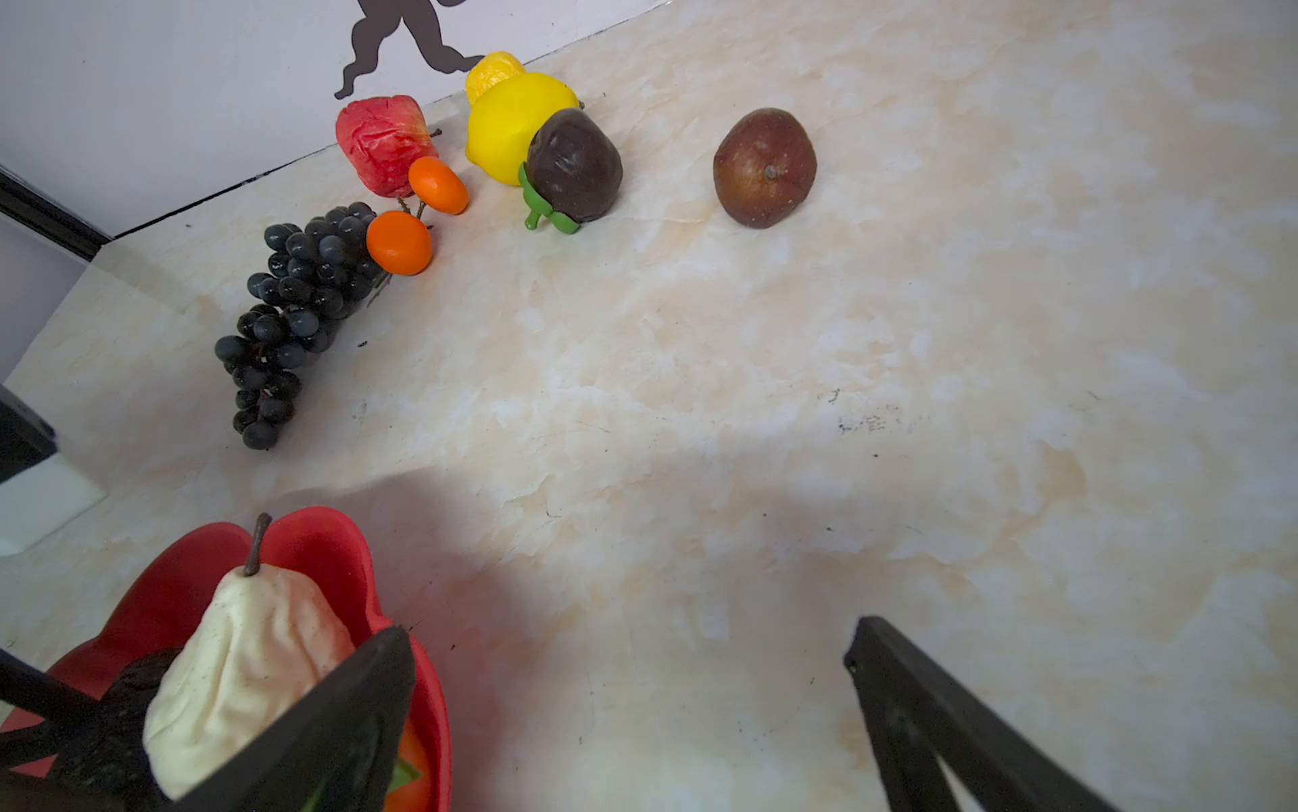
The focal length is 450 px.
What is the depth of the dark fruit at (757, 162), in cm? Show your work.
Physical size ≈ 5.0 cm
Edge pixels: (729, 132), (798, 204)
Size in the image = √((798 − 729)² + (204 − 132)²) = 100 px
Depth = focal length × physical size ÷ size in the image = 450 × 5.0 ÷ 100 = 22.5 cm
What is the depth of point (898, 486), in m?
0.180
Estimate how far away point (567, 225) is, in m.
0.299
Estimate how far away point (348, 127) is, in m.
0.353
